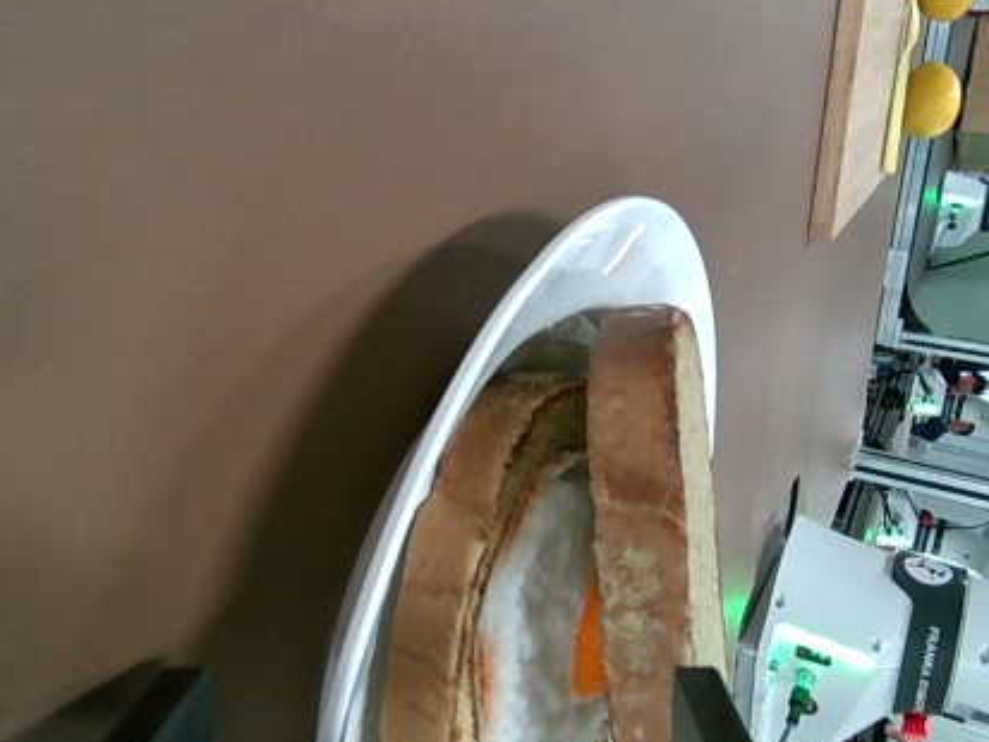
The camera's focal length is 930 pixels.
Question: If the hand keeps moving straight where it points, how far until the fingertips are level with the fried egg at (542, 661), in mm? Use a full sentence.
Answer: Counting only the direction the gripper points, the fried egg at (542, 661) is ahead of the jaw tips by 37 millimeters.

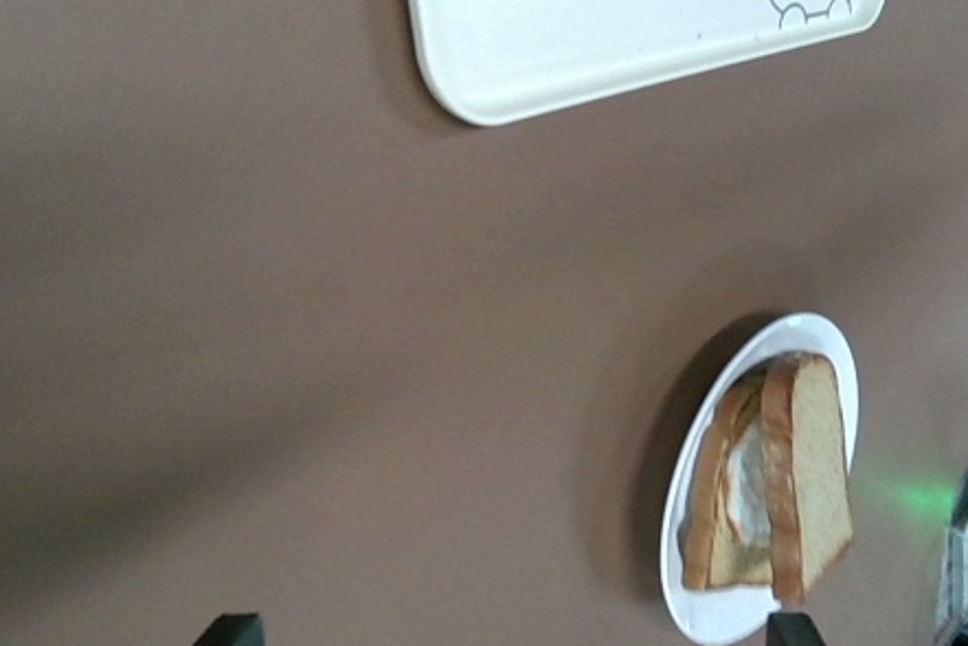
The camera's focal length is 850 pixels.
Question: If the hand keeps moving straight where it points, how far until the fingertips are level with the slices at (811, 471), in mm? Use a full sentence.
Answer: Counting only the direction the gripper points, the slices at (811, 471) is ahead of the jaw tips by 352 millimeters.

